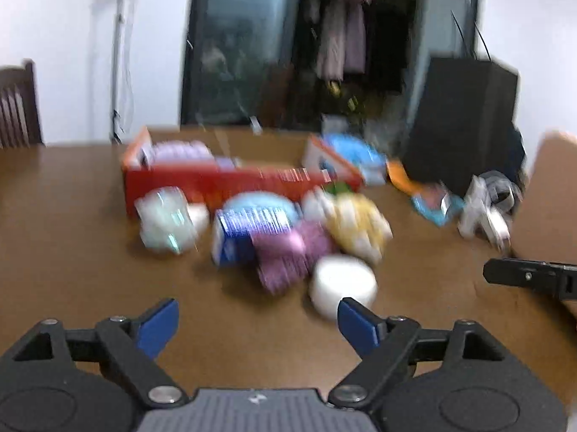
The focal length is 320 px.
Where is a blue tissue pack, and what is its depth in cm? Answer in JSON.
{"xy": [233, 226], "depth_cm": 30.1}
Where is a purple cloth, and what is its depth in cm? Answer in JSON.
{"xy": [287, 256], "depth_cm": 28.4}
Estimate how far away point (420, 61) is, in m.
2.016
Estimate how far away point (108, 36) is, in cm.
150.0
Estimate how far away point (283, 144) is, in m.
0.621
